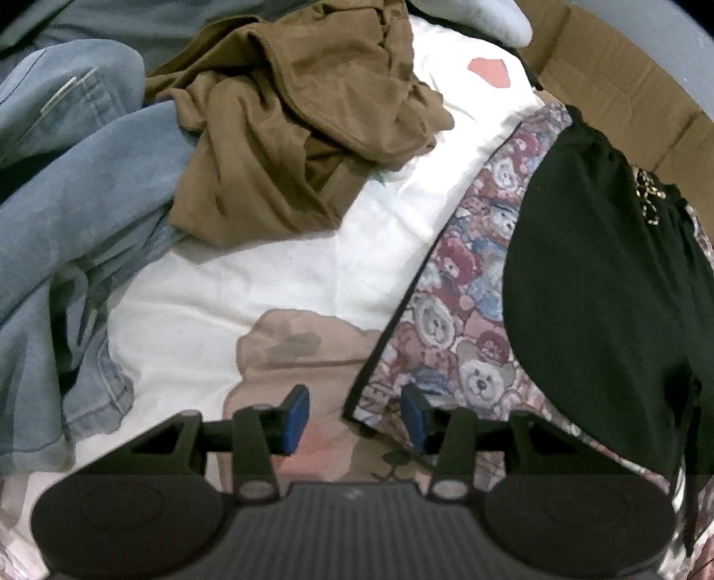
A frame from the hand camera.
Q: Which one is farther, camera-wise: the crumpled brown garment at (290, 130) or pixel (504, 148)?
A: Probably pixel (504, 148).
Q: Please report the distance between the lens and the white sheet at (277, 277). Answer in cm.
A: 20.6 centimeters or so.
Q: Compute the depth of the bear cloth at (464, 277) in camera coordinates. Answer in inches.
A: About 8.6 inches.
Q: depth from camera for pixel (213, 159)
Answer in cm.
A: I'd say 18.4 centimeters.
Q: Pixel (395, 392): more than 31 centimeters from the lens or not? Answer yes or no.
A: No.
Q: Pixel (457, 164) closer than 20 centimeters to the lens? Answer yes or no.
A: No.
